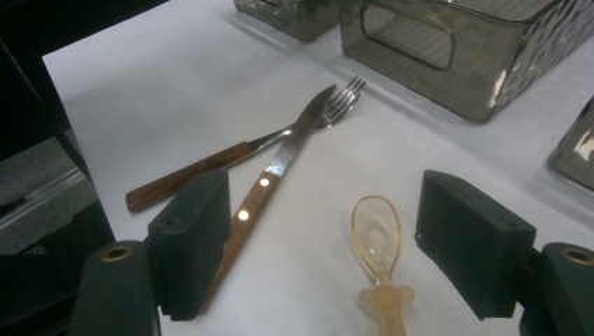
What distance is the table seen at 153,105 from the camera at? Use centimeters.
Approx. 30.2 centimeters.
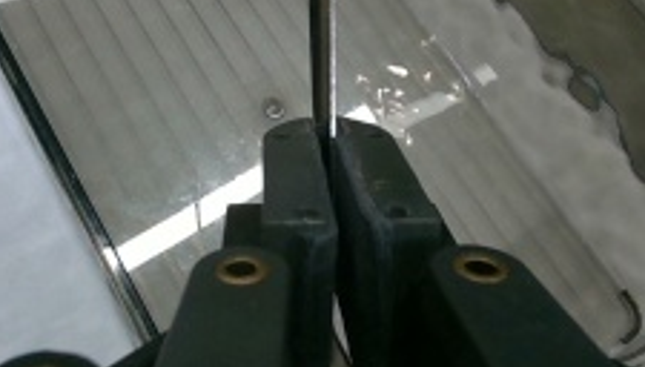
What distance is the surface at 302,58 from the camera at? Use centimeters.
Approx. 22.6 centimeters.
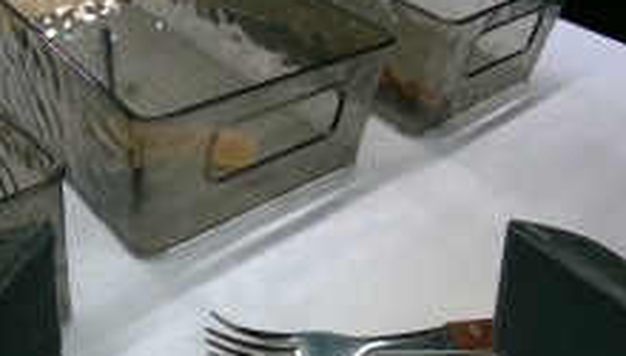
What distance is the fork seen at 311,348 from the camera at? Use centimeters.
Approx. 25.2 centimeters.
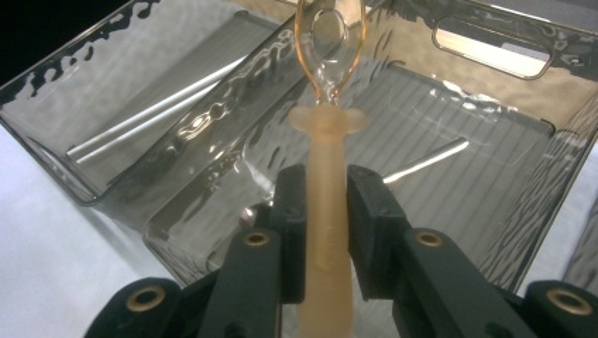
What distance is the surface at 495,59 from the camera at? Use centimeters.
Approx. 23.6 centimeters.
